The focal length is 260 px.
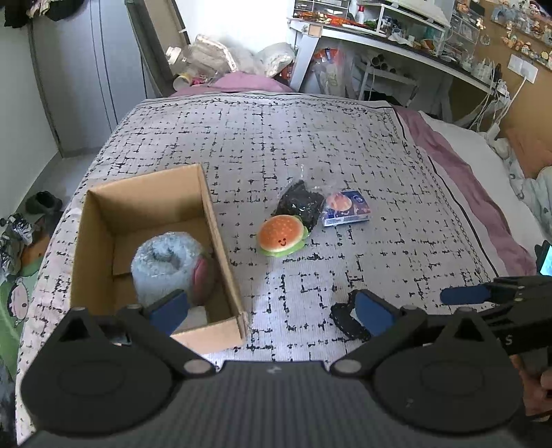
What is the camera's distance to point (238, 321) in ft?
0.601

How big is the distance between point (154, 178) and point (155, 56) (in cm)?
65.7

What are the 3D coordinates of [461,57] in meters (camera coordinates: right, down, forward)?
(0.889, -0.820, 0.749)

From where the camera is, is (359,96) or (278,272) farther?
(359,96)

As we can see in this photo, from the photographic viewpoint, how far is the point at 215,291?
0.907ft

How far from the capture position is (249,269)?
30.8 centimetres

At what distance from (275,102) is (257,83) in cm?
16.8

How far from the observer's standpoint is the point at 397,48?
0.586 metres

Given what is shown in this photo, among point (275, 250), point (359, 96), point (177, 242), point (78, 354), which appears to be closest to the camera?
point (78, 354)

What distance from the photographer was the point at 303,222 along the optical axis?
322 millimetres

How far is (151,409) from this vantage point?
4.1cm

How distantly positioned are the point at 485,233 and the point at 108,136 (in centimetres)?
163.5

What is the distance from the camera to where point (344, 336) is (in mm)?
254

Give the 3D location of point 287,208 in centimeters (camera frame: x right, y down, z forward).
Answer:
(1.9, -2.8, 33.6)

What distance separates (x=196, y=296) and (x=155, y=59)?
2.611 ft

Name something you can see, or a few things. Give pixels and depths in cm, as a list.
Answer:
- pink blanket (465,179): 45.6 cm
- burger plush (281,236): 30.2 cm
- cardboard box (148,193): 28.9 cm
- blue packet (344,209): 34.1 cm
- patterned grey bed cover (310,138): 49.5 cm
- cluttered desk (396,41): 65.4 cm

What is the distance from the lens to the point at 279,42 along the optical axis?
89.1cm
